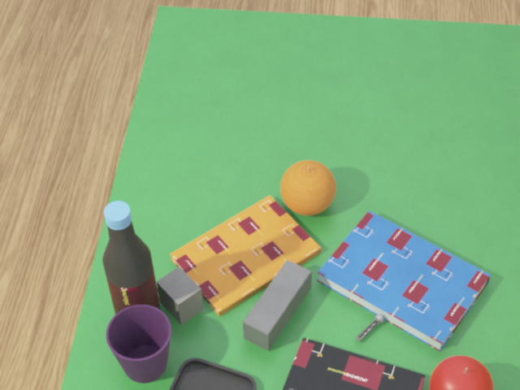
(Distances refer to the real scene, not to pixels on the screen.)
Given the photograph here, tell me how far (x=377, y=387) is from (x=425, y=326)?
0.11 m

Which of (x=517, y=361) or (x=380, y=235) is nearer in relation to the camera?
(x=517, y=361)

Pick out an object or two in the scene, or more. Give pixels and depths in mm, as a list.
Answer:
- bolt (370, 327): 1321 mm
- book (404, 279): 1355 mm

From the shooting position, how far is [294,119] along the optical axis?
61.97 inches

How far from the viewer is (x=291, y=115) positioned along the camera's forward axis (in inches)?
62.15

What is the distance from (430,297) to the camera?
4.382 ft

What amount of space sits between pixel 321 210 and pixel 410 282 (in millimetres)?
166

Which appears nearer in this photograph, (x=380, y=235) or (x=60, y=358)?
(x=380, y=235)

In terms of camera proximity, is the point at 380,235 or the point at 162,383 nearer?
the point at 162,383

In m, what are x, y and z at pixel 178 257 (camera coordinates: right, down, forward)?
(-0.113, 0.087, 1.395)

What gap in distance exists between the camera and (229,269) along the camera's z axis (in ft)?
4.53

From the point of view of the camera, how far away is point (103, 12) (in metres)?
2.70

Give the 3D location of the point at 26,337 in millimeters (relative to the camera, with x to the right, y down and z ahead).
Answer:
(-479, 292, 2062)

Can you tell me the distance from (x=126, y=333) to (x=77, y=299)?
33.82 inches

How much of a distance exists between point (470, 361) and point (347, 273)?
0.22 m

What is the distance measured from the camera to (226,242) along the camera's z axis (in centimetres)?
141.0

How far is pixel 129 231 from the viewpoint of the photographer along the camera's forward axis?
118.6cm

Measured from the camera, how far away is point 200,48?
1.68 metres
